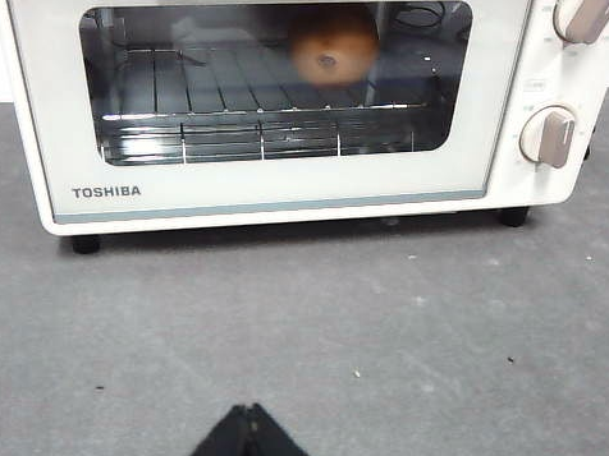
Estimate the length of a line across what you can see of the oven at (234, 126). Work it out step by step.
True size ≈ 35.6 cm
Opposite edges: (19, 126), (594, 126)
Apparent size = 594 − 19 = 575 px
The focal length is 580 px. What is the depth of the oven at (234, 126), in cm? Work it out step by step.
Depth = focal length × true size / apparent size = 580 × 35.6 / 575 = 35.9 cm
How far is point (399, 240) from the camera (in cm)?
42.2
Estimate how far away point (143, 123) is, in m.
0.35
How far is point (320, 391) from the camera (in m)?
0.29
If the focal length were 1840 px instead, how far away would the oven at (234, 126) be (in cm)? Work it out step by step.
Depth = focal length × true size / apparent size = 1840 × 35.6 / 575 = 113.9 cm
